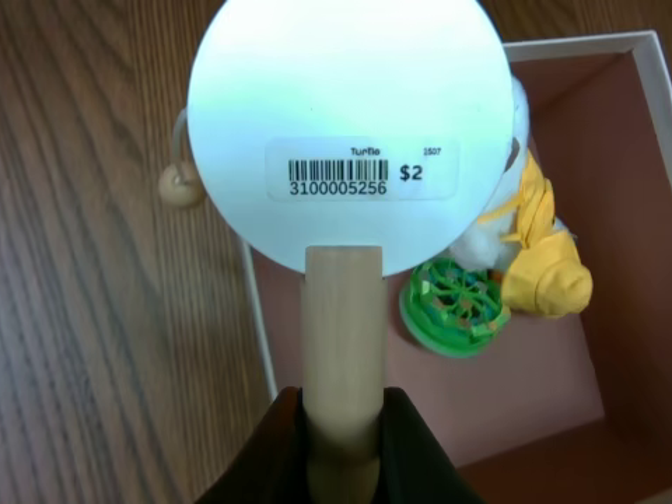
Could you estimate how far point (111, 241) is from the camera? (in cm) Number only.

22.5

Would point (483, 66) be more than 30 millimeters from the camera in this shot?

Yep.

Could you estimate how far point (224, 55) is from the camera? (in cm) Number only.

7.5

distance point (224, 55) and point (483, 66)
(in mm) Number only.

45

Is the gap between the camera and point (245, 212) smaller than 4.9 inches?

Yep.

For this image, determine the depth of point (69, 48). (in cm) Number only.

23.4

